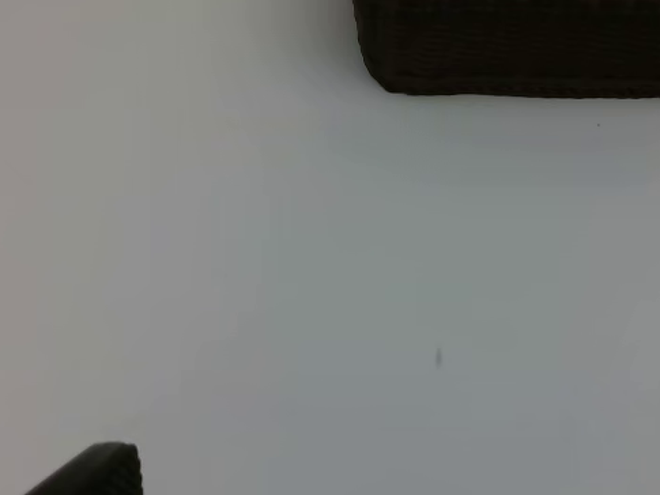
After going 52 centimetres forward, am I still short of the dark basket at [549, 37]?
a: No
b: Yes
a
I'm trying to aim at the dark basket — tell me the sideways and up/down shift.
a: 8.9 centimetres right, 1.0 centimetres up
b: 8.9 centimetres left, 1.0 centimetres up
a
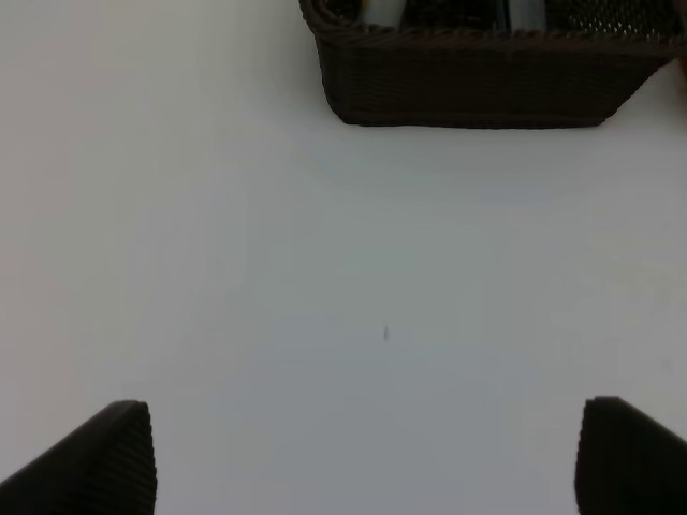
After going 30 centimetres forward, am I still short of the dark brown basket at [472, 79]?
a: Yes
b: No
a
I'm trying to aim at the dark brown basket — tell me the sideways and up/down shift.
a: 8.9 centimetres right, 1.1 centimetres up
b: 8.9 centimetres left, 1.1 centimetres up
a
